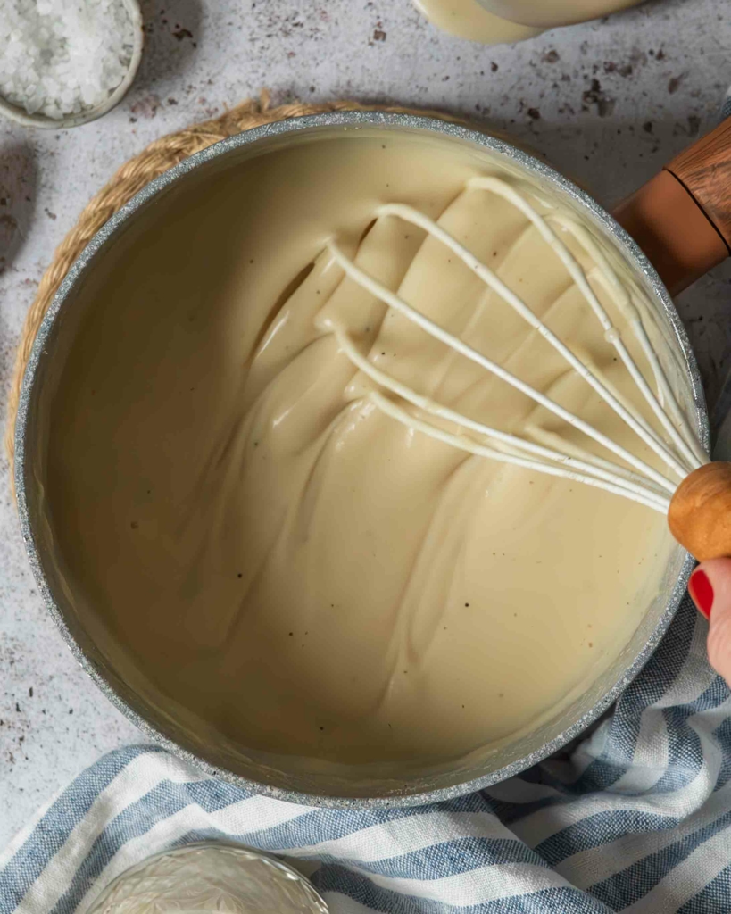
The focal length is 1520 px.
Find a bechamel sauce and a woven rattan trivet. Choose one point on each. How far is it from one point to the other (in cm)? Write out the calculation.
Bechamel sauce: at (320, 483), depth ≈ 47.3 cm
Woven rattan trivet: at (129, 187), depth ≈ 47.9 cm
Gap across the image ≈ 11.1 cm
Depth gap = 47.9 - 47.3 = 0.6 cm
Straight-line distance = √(gap across the image² + depth gap²) = √(11.1² + 0.6²) = 11.1 cm
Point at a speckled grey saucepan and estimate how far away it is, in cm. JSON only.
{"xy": [169, 720], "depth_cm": 44.6}
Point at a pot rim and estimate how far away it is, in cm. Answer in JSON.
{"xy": [256, 138], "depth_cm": 40.5}
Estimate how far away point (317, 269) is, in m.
0.458
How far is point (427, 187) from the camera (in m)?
0.446
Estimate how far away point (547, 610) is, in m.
0.466
